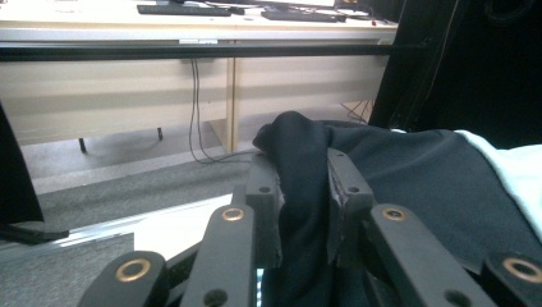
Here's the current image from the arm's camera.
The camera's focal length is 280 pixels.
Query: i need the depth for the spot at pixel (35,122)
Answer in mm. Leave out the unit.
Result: 1097
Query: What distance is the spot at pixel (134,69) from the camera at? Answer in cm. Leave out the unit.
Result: 115.7
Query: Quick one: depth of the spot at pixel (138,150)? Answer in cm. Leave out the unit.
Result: 156.1
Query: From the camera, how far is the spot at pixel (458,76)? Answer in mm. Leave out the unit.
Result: 1371
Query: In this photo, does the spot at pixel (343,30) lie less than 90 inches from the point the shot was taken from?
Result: Yep
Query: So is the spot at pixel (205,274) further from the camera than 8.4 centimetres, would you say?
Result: Nope
